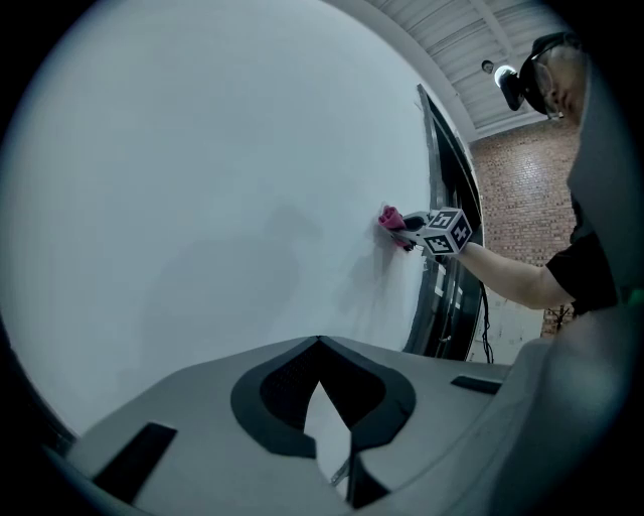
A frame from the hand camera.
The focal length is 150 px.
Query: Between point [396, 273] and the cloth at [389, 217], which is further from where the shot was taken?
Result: point [396, 273]
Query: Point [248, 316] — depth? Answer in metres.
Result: 0.240 metres
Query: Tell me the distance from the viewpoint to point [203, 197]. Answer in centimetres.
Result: 21.1 centimetres
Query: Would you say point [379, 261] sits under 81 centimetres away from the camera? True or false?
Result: true
